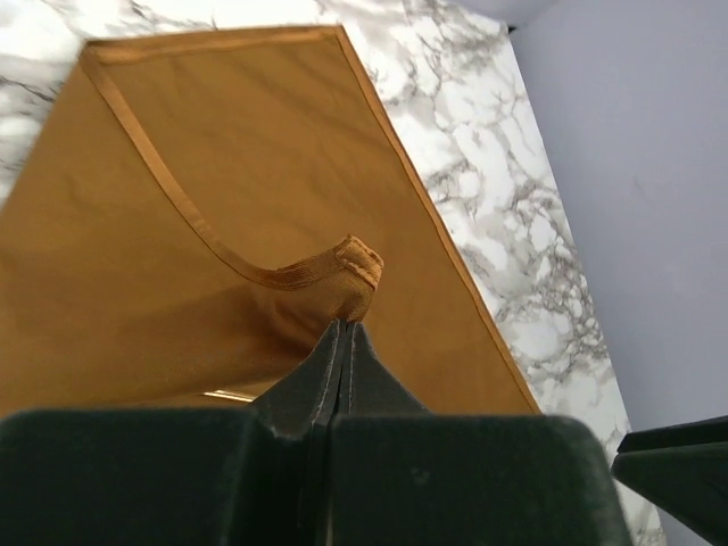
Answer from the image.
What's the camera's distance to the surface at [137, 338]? The picture puts the surface at [137, 338] at a depth of 217 millimeters.
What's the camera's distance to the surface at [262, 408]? The picture puts the surface at [262, 408] at a depth of 79 millimeters.
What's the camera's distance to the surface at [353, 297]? The picture puts the surface at [353, 297] at a depth of 149 millimeters.
